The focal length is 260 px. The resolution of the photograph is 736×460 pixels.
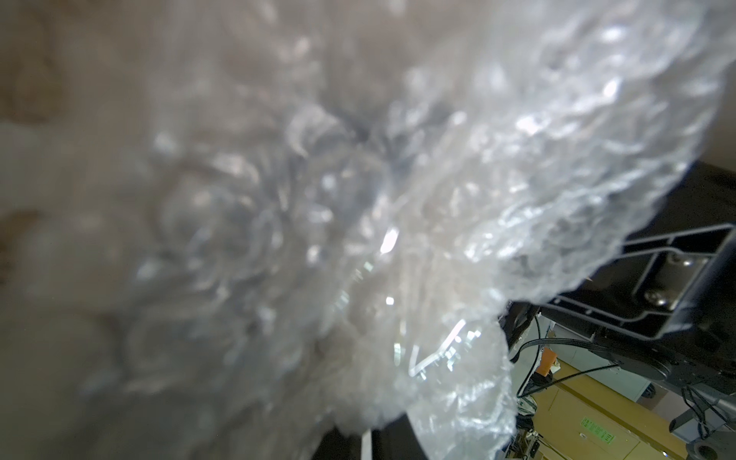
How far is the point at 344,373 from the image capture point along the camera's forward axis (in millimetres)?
75

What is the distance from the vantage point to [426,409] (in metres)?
0.100

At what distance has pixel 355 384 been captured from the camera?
0.242 feet

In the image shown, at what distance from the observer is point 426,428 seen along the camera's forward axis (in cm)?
10.2

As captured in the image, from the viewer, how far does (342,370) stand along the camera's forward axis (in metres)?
0.075

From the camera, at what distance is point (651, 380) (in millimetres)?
179
